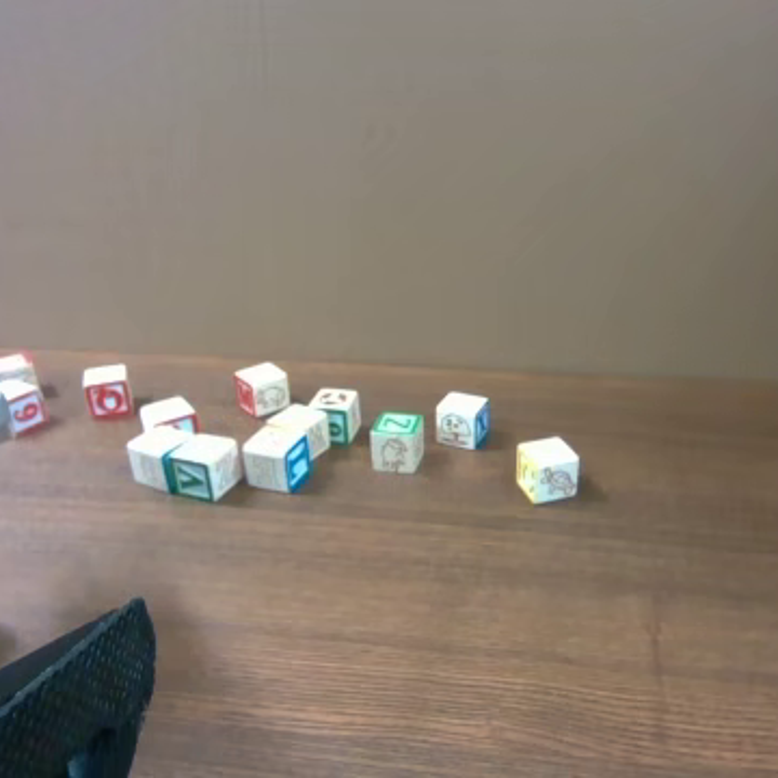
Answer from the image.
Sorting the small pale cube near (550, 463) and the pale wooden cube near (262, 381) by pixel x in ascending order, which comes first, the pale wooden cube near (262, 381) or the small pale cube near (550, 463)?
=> the pale wooden cube
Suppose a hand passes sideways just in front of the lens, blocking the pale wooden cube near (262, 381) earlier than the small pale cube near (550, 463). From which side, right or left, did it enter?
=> left
